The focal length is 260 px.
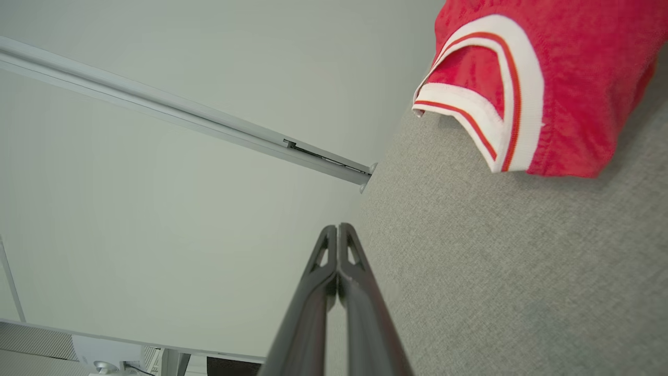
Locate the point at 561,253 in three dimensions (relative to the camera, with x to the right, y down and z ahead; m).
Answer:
(0.122, 0.036, 0.133)

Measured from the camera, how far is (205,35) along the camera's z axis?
57.3 centimetres

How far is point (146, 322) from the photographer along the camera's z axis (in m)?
1.001

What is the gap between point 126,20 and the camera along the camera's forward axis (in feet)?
1.734

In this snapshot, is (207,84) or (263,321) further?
(263,321)

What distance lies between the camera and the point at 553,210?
0.472 ft

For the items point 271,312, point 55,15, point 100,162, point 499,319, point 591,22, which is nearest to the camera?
point 591,22

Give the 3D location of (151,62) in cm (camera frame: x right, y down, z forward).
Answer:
(-41.6, -28.5, 57.6)

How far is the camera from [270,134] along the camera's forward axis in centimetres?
68.5

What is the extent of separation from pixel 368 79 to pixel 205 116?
0.419m

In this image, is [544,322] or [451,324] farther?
[451,324]

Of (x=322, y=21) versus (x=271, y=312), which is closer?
(x=322, y=21)

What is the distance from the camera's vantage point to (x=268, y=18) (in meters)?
0.565

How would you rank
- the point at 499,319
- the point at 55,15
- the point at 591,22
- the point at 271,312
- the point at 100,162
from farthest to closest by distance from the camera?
the point at 271,312 → the point at 100,162 → the point at 55,15 → the point at 499,319 → the point at 591,22

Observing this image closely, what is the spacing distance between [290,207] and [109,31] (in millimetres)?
598

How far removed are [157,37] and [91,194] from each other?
490 mm

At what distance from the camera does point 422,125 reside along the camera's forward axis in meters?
0.345

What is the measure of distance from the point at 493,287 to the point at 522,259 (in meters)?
0.026

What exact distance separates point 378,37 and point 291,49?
0.666 ft

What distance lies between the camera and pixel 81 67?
0.529m

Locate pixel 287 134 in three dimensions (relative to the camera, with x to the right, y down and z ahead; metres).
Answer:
(-0.121, -0.139, 0.692)

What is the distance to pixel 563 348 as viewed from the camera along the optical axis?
0.386 ft

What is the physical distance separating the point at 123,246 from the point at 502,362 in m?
1.035
